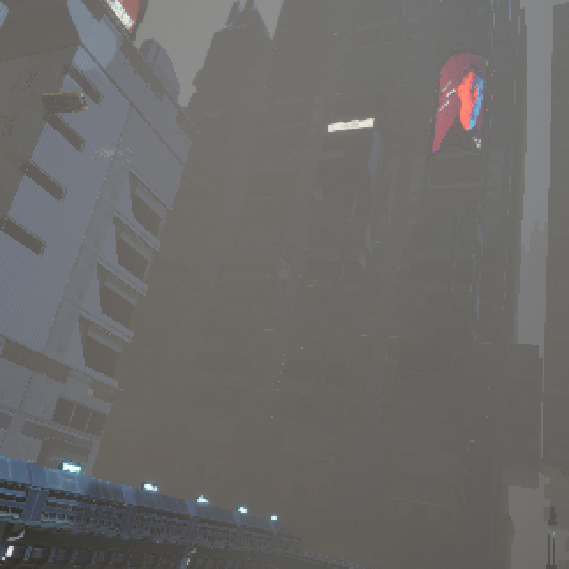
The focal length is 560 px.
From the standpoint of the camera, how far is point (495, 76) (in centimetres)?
7247

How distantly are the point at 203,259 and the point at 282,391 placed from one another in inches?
988

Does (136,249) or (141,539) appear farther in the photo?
(136,249)

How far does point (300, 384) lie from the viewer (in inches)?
2386

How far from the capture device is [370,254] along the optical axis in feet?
219

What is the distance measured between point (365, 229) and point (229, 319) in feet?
61.9

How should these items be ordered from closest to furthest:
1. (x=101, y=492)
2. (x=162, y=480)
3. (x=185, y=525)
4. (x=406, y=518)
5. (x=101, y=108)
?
(x=101, y=492)
(x=185, y=525)
(x=406, y=518)
(x=101, y=108)
(x=162, y=480)

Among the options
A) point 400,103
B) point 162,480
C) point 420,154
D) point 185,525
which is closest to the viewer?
point 185,525

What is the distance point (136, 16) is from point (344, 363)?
46.0 meters

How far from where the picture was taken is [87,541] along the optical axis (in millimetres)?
23698

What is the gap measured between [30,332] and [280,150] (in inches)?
1725

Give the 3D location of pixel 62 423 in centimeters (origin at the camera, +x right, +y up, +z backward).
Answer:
(-2259, -1415, -5565)

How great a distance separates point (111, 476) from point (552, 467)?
47.8 meters

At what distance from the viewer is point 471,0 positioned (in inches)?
2892

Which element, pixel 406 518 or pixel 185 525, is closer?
pixel 185 525

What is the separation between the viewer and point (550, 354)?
58472 millimetres

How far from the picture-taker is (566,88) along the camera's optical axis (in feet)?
234

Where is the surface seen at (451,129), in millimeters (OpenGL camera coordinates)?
(20237, 18840, -70554)

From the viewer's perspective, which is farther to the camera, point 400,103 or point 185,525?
point 400,103

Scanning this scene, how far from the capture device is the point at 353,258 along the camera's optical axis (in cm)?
6513

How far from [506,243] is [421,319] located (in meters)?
14.5

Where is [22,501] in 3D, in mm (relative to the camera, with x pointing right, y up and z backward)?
(-9825, -8099, -20345)

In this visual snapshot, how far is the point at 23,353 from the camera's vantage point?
5361 cm
